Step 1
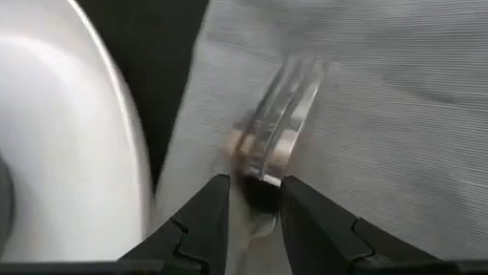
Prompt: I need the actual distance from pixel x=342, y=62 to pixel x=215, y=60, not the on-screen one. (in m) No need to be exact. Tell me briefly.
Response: Roughly 0.05 m.

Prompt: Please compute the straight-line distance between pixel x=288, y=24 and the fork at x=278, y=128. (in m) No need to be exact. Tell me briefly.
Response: About 0.04 m.

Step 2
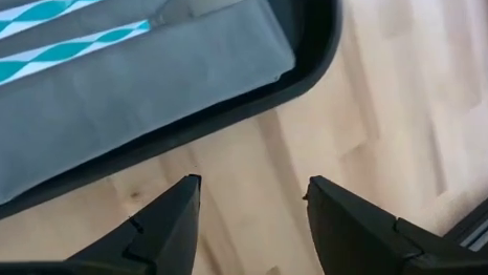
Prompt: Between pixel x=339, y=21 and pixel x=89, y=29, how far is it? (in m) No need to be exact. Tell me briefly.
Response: It's about 0.18 m.

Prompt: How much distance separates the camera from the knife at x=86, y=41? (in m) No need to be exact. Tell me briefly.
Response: Approximately 0.19 m.

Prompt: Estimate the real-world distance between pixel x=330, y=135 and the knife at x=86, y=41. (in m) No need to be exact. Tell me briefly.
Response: Estimated: 0.20 m.

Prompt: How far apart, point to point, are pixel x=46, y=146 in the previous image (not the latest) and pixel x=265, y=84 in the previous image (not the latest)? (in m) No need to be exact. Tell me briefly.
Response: Straight line: 0.12 m.

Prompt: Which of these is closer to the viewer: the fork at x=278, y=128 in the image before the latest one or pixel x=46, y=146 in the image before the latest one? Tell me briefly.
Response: the fork at x=278, y=128 in the image before the latest one

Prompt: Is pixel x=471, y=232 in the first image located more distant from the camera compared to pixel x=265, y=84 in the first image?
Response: no

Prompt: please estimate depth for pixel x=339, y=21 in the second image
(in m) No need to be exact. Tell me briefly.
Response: 0.26 m or so.

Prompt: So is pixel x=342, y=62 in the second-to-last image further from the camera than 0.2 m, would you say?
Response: no

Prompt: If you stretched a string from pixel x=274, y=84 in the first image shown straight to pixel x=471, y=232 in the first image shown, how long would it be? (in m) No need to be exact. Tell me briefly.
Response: approx 0.07 m

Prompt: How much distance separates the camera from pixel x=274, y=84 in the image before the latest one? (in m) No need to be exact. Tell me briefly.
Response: Roughly 0.12 m.

